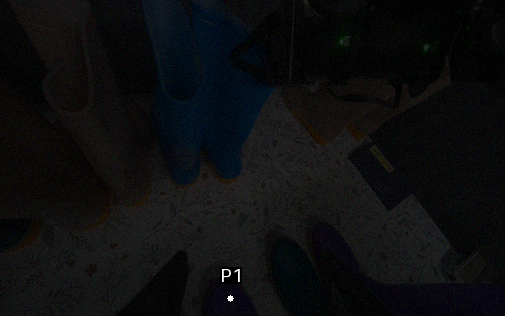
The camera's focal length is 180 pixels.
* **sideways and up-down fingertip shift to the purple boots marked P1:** left 0.036 m / down 0.231 m
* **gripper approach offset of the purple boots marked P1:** 0.096 m
